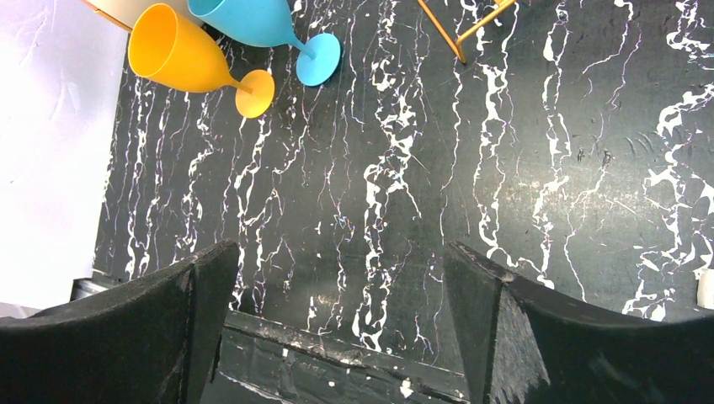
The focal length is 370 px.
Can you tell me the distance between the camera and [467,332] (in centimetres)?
11.9

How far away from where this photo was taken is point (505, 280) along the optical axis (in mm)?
98

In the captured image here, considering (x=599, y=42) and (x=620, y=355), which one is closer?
(x=620, y=355)

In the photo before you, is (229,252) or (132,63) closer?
(229,252)

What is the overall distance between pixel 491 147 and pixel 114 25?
2.534ft

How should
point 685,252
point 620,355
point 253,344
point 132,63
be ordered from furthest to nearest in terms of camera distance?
1. point 253,344
2. point 132,63
3. point 685,252
4. point 620,355

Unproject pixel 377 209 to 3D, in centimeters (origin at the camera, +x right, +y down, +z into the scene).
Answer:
(2.4, 0.4, 43.4)

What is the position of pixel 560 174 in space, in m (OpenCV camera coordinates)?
(0.196, -0.030, 0.350)

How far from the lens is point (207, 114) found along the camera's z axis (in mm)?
588

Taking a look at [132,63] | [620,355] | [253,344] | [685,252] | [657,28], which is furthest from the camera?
[253,344]

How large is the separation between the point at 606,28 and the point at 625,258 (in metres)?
0.219

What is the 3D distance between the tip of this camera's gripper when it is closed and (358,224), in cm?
29.4

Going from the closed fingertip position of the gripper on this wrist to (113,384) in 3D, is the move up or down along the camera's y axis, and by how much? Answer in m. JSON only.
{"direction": "down", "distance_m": 0.018}

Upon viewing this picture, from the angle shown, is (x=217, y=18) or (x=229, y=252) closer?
(x=229, y=252)

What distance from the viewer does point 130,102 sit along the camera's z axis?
694mm

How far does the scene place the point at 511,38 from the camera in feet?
1.263

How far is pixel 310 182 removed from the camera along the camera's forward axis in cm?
48.2

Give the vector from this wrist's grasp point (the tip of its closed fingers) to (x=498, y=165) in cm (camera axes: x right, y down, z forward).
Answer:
(15.3, -5.9, 22.8)

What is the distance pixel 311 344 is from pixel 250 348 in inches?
3.97

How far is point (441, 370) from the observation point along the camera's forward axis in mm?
382

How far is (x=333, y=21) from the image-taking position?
494 mm

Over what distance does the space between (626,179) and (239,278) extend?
0.472 metres

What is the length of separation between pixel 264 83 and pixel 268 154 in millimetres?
108

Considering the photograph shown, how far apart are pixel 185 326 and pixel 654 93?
1.335 ft

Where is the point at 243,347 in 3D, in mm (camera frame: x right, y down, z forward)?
(-159, 197, 506)

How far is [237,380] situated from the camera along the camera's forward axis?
50.1 centimetres

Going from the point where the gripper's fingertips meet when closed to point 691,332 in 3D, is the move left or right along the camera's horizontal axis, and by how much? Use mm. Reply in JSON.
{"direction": "right", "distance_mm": 48}
